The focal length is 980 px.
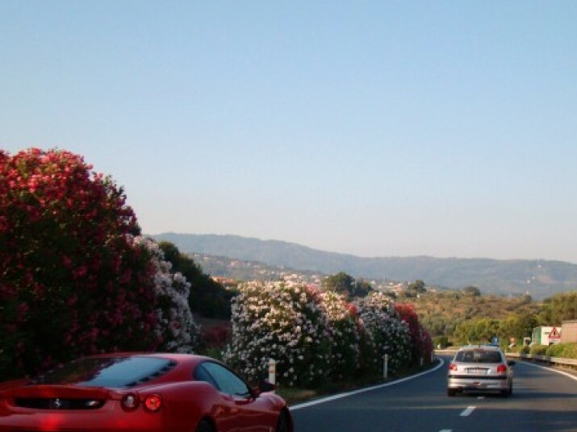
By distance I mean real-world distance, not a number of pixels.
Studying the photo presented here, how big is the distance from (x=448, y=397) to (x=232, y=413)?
52.4 ft

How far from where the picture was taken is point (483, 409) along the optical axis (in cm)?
2027

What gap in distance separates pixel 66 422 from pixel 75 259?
6.35 meters

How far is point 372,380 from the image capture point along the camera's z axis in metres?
36.2

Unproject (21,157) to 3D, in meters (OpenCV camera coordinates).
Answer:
(-3.86, -0.84, 14.30)

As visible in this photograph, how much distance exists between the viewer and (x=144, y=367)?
9.05m

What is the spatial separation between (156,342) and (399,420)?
14.5 feet

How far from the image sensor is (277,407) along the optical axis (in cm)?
1070

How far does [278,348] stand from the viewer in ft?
88.8

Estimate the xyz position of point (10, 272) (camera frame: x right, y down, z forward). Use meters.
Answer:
(-3.73, 0.76, 13.22)

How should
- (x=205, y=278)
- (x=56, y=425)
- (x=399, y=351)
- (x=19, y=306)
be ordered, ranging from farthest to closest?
(x=205, y=278)
(x=399, y=351)
(x=19, y=306)
(x=56, y=425)

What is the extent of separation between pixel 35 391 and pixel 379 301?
44.4 m

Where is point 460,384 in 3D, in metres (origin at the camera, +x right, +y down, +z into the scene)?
(4.36, 4.27, 24.73)

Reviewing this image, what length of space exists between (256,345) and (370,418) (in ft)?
35.0

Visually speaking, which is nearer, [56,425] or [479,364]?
[56,425]

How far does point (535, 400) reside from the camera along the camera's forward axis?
23379mm

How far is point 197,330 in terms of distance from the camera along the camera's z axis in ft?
73.5

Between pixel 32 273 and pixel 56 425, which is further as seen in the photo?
pixel 32 273

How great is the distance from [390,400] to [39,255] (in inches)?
454

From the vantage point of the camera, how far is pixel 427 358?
6605 centimetres

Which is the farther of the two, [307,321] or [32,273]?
[307,321]

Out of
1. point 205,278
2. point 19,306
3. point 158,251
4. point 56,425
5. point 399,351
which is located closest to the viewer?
point 56,425

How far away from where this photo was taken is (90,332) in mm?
13791
